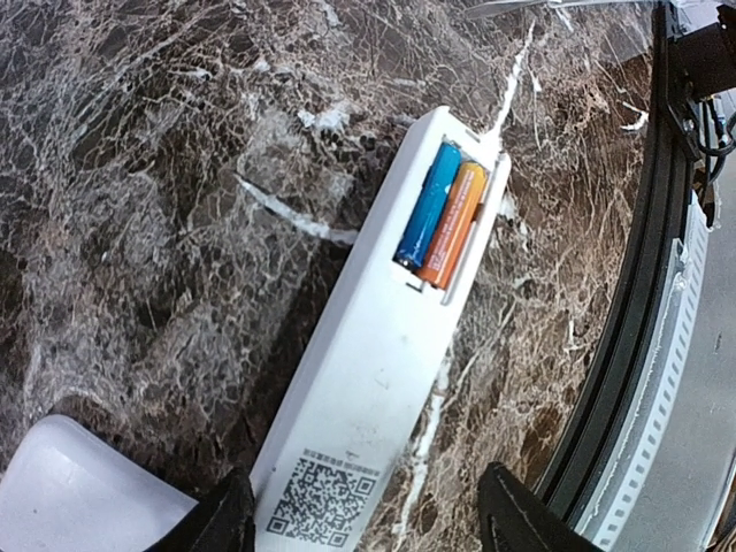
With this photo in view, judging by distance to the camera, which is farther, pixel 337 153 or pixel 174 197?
pixel 337 153

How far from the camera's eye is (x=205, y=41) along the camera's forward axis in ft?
0.36

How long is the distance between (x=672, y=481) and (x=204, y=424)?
1.153 feet

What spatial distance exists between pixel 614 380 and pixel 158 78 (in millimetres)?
253

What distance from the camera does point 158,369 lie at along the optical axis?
10.3cm

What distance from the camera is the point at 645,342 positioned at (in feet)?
0.64

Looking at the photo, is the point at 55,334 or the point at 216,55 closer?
the point at 55,334

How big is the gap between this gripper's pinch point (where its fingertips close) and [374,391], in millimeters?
26

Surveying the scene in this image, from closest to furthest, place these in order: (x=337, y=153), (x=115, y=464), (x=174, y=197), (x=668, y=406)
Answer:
(x=115, y=464) < (x=174, y=197) < (x=337, y=153) < (x=668, y=406)

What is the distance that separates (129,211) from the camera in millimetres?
101

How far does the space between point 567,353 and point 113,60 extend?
219mm

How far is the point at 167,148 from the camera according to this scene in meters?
0.10

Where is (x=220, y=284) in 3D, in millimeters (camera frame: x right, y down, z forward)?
(-40, 2, 111)

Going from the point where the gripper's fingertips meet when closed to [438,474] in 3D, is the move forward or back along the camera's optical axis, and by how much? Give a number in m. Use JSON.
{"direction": "forward", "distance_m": 0.045}

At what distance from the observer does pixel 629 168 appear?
0.653 feet

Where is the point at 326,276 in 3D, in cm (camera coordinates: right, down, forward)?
(-1.0, 0.0, 12.3)

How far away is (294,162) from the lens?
121mm

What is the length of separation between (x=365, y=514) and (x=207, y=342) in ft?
0.23

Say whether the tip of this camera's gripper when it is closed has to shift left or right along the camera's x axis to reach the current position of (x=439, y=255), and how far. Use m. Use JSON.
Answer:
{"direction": "right", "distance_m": 0.022}

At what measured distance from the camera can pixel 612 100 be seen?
0.20 metres

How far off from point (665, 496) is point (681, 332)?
14.1cm

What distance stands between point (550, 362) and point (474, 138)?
10.5cm

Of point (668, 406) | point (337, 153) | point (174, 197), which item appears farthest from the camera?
point (668, 406)

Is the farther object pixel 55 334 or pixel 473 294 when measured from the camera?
pixel 473 294

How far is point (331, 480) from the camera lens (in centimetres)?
9.9

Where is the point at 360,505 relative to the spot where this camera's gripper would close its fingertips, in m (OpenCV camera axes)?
(-0.002, 0.012, 0.010)

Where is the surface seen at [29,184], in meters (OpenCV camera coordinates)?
(-0.099, -0.028, 0.088)
